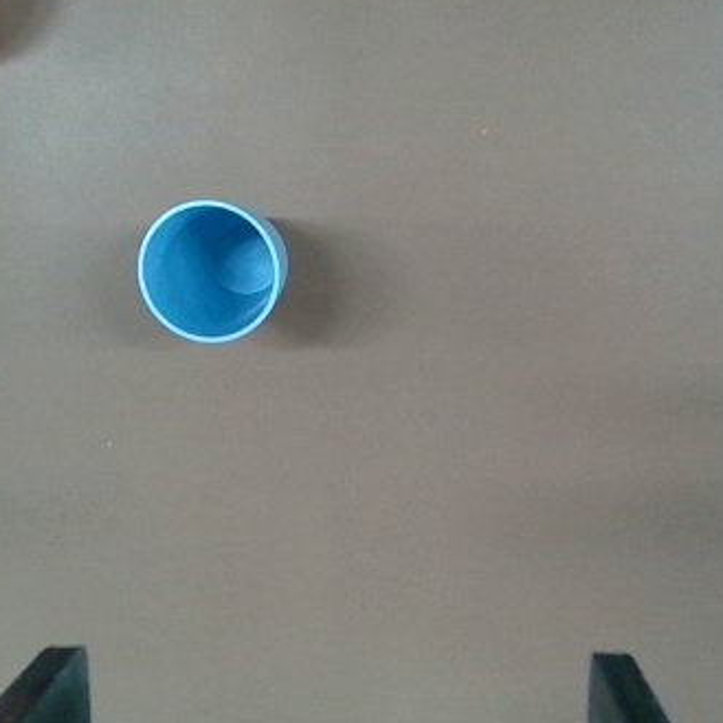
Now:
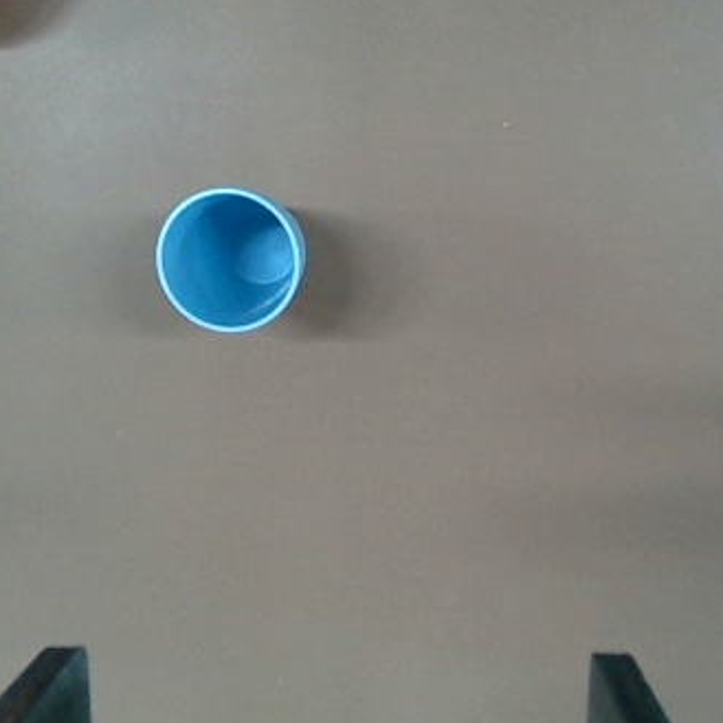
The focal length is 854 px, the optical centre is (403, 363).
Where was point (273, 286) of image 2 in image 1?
[255, 296]
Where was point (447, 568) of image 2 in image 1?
[436, 572]
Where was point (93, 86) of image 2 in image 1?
[75, 102]
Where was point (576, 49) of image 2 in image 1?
[552, 55]
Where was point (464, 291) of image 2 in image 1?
[447, 297]
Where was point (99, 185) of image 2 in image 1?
[83, 199]
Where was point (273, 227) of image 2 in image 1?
[255, 238]
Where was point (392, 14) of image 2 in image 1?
[369, 24]
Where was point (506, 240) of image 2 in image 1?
[487, 246]
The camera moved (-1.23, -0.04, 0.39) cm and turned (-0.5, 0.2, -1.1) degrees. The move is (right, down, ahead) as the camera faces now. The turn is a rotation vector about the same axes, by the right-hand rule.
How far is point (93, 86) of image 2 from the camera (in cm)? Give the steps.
Match in image 1: (75, 102)
Lens distortion: small
Without the rotation = (75, 102) rotated by (0.5, -0.2, 1.1) degrees = (76, 87)
Shift in x = 76 - 93 = -17 px
Pixels from centre = 76 - 403 = -327 px
Depth = (focal length * move right - pixels from centre * move ahead) / shift = (854 * (-1.23) - (-327) * 0.39) / (-17) = (-1050.42 - (-127.53)) / (-17) = -922.89 / (-17) = 54.3 cm
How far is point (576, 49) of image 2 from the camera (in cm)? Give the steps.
Match in image 1: (552, 55)
Lens distortion: small
Without the rotation = (552, 55) rotated by (0.5, -0.2, 1.1) degrees = (555, 50)
Shift in x = 555 - 576 = -21 px
Pixels from centre = 555 - 403 = 152 px
Depth = (focal length * move right - pixels from centre * move ahead) / shift = (854 * (-1.23) - 152 * 0.39) / (-21) = (-1050.42 - 59.28) / (-21) = -1109.7 / (-21) = 52.8 cm
